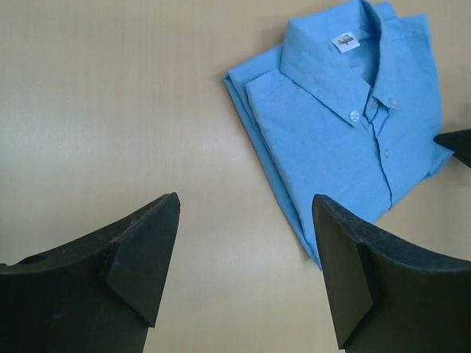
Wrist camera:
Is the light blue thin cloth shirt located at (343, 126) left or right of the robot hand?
Right, no doubt.
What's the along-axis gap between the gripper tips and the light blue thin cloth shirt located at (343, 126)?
Approximately 157 millimeters.
